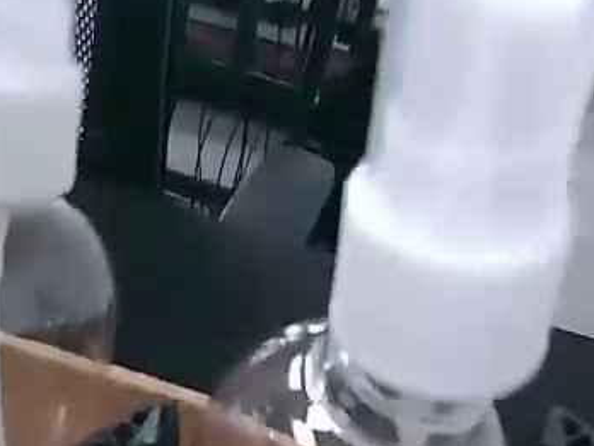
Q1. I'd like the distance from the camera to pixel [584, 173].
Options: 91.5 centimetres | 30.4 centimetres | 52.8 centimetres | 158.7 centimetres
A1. 158.7 centimetres

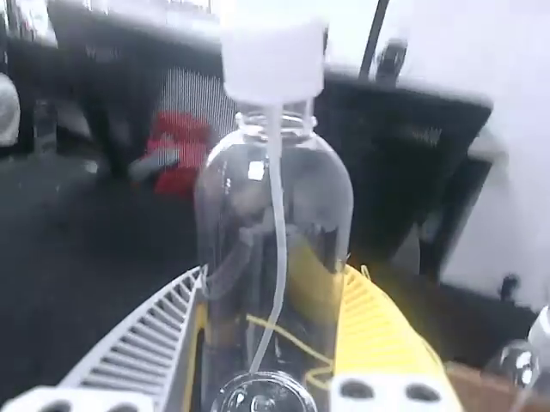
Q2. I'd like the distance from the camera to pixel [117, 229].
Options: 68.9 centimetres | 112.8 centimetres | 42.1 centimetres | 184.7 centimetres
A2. 42.1 centimetres

